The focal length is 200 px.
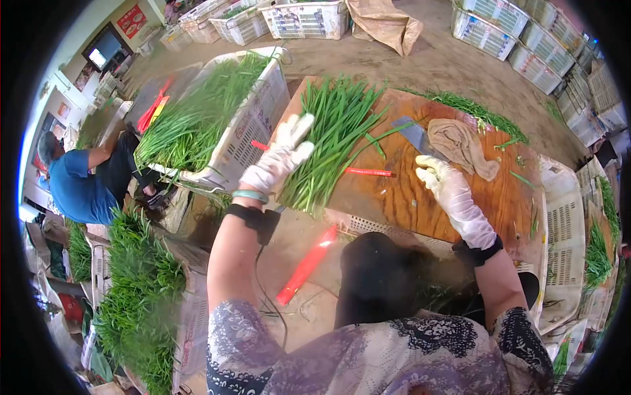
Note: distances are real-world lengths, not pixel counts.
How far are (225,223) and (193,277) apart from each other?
0.32 metres

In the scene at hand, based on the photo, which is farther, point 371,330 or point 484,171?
point 484,171

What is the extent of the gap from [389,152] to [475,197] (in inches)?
10.14

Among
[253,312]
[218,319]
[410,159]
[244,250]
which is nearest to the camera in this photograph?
[218,319]

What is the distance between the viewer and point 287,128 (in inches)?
15.82

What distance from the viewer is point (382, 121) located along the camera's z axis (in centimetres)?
48.8

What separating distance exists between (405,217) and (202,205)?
94.1 cm

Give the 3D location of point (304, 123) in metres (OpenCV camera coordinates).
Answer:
(-0.050, -0.154, 0.397)

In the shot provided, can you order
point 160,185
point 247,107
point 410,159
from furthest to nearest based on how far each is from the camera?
point 160,185, point 247,107, point 410,159

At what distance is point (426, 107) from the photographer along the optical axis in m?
0.50

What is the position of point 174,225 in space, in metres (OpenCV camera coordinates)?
(-0.836, 0.148, 0.859)

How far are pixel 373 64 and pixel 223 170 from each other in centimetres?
107.2

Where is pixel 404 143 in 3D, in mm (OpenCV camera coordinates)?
(189, -134, 467)

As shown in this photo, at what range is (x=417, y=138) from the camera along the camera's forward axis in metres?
0.47

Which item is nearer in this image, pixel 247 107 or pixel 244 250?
pixel 244 250

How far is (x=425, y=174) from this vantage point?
1.146 feet

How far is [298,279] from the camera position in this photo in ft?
2.43

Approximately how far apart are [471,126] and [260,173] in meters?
0.59

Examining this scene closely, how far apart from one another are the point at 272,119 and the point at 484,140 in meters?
0.84

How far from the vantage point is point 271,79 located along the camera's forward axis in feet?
2.36

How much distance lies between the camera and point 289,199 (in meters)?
0.43

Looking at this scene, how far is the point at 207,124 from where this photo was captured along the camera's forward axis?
659 mm

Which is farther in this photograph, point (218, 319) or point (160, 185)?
point (160, 185)
